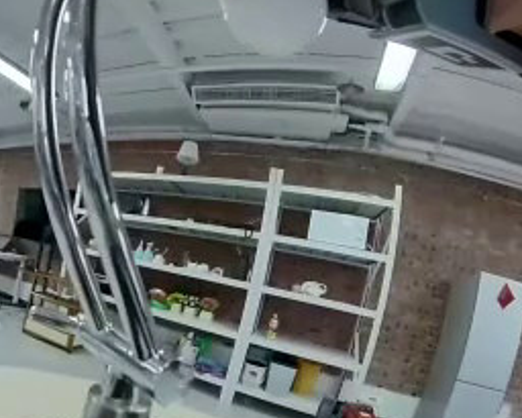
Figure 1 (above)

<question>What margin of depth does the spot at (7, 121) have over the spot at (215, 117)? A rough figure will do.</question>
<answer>About 0.7m</answer>
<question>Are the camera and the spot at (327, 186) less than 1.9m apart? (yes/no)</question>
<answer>No</answer>
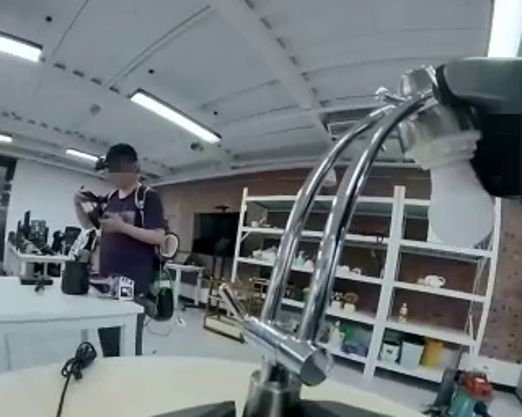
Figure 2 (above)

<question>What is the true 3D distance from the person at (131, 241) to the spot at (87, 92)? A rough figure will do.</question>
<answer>About 2.7m</answer>
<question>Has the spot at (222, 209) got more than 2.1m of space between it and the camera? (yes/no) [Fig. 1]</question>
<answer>Yes</answer>
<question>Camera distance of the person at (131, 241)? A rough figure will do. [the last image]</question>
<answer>About 1.3m</answer>
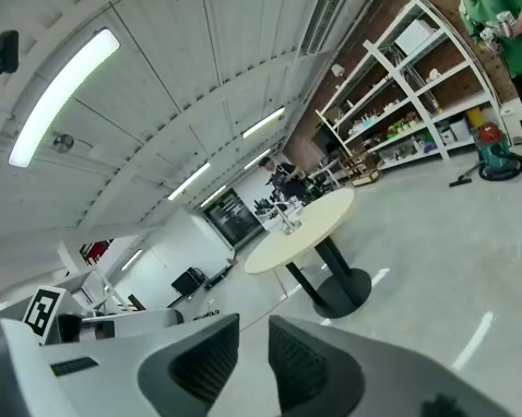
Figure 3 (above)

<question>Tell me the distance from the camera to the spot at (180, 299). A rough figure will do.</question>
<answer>About 4.7m</answer>
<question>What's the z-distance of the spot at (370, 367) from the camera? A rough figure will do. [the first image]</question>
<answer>About 3.0m</answer>
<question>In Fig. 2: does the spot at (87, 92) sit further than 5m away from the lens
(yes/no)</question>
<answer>No</answer>
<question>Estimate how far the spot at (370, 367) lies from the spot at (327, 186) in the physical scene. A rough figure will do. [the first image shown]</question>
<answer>About 1.8m</answer>
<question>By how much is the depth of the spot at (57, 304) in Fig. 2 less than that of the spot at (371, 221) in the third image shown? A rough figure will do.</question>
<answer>1.2m</answer>
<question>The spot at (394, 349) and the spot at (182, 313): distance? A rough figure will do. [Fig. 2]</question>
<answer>About 3.2m</answer>
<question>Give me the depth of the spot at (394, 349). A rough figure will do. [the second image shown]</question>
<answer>About 2.0m</answer>
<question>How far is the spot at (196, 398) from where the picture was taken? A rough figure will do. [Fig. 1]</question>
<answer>About 2.3m</answer>
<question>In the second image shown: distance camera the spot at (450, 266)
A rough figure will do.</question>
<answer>About 2.5m</answer>
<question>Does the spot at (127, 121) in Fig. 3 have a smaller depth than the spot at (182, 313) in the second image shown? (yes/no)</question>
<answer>Yes</answer>
